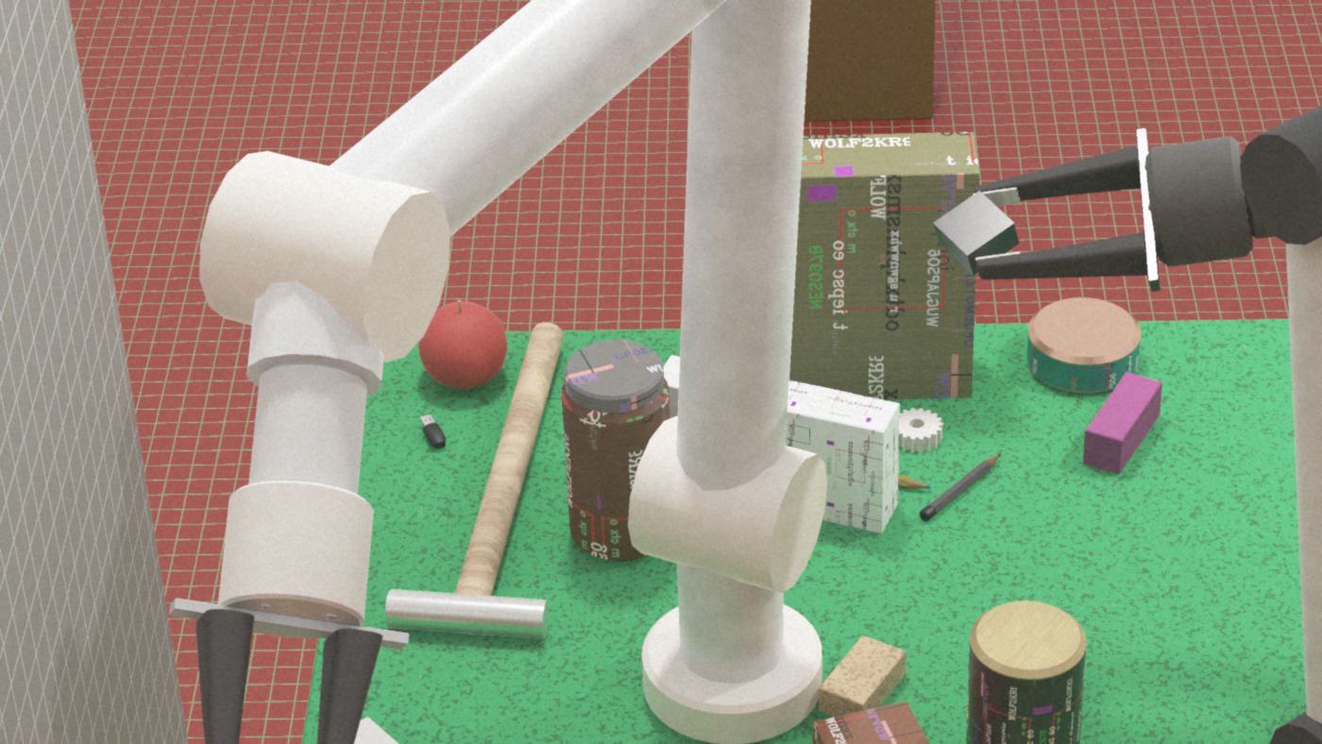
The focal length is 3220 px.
Can you estimate how far the pencil at (957,488) is from the block at (1122,423)? Answer: Approximately 0.13m.
Range to the jar at (608,438)? Answer: Approximately 2.21m.
Estimate how far from the lens the hammer at (493,523) is. Answer: Approximately 2.29m.
Which is closer: the block at (1122,423), the spot at (557,198)? Answer: The block at (1122,423).
Find the distance between the pencil at (957,488) and the camera. Answer: Approximately 2.33m.
Between the hammer at (493,523) and the jar at (608,438), how far is it? Answer: Approximately 0.13m.
Is the spot at (494,601) at less than 3m from the camera? (yes/no) Answer: Yes.
